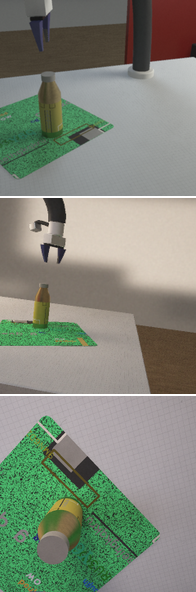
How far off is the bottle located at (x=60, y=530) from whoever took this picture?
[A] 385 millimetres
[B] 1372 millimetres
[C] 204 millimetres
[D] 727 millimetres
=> C
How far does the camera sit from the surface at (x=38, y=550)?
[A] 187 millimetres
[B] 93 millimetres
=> A
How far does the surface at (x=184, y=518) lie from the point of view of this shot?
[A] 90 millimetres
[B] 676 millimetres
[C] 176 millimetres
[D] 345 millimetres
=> D
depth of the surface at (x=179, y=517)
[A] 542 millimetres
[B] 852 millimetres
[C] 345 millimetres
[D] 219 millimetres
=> C
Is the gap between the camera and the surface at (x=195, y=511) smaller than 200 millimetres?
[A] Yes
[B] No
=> B
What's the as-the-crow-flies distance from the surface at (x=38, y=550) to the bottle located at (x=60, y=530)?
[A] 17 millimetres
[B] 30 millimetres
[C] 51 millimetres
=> B
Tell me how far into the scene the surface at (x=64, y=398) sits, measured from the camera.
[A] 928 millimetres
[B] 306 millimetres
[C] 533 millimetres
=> B
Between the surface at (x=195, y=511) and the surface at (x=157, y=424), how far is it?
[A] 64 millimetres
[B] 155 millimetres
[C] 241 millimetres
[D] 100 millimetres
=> B
